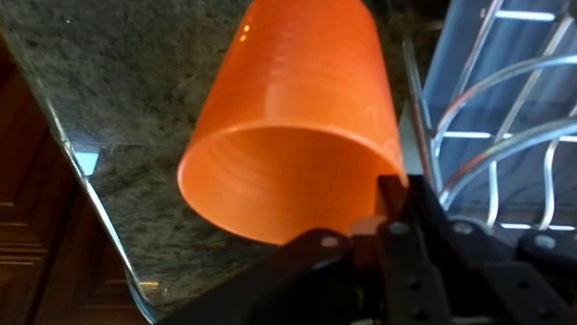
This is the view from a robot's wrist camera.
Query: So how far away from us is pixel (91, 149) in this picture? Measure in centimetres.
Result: Pixel (91, 149) sits about 34.7 centimetres away.
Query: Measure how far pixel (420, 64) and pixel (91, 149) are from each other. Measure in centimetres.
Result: roughly 22.7 centimetres
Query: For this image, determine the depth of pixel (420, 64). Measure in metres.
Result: Maybe 0.267 metres.
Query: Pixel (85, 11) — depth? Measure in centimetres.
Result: Estimated at 25.8 centimetres.
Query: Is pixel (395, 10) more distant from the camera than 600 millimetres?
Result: no
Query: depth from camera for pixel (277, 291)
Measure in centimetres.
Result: Roughly 10.1 centimetres.
